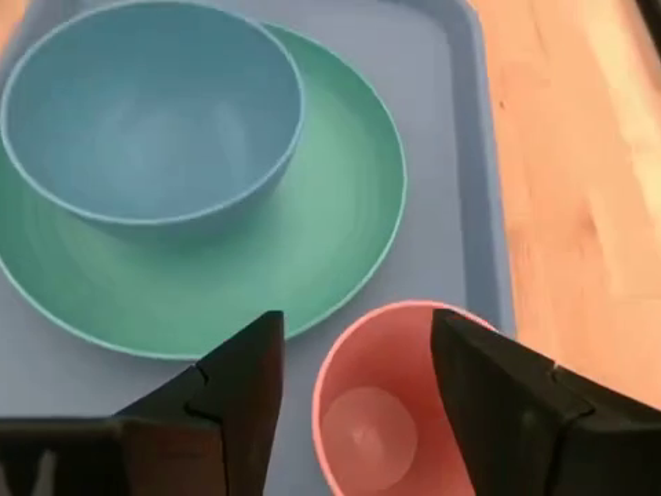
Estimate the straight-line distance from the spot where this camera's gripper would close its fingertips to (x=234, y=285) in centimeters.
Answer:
17.2

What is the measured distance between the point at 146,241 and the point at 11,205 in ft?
0.34

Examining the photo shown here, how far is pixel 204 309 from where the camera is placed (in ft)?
0.85

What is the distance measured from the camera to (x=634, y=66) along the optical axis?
42.1 cm

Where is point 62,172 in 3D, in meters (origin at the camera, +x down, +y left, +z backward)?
(-0.041, 0.146, -0.235)

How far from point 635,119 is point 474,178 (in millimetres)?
184

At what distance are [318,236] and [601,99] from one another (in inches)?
11.48

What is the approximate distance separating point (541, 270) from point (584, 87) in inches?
7.76

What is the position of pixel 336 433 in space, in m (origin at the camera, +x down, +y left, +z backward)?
(0.097, -0.003, -0.233)

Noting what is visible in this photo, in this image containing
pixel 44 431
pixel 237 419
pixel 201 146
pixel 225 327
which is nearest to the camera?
pixel 44 431

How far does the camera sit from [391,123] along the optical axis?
0.30 meters

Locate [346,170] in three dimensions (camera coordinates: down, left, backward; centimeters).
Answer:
(-5.4, -1.1, -31.1)

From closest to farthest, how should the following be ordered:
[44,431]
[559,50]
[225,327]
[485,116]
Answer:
[44,431], [225,327], [485,116], [559,50]

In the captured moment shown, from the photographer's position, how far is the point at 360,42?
38.3cm

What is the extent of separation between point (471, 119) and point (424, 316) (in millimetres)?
221

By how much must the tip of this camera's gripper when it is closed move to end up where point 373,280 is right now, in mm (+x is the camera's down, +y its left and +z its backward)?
(2, -21, -178)

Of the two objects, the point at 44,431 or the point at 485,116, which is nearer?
the point at 44,431

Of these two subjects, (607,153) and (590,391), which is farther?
(607,153)

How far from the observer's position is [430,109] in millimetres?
361

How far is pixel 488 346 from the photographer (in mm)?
84

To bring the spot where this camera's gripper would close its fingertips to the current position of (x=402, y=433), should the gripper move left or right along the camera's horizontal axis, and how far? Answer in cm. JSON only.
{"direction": "right", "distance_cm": 3.2}

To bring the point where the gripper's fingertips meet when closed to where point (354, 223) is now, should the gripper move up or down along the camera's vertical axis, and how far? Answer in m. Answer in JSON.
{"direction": "up", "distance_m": 0.035}

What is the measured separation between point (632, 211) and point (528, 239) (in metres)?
0.09

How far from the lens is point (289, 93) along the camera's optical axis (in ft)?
0.81

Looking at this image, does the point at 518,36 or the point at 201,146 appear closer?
the point at 201,146

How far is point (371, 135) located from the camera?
0.32 metres

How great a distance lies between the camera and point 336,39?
0.38 meters
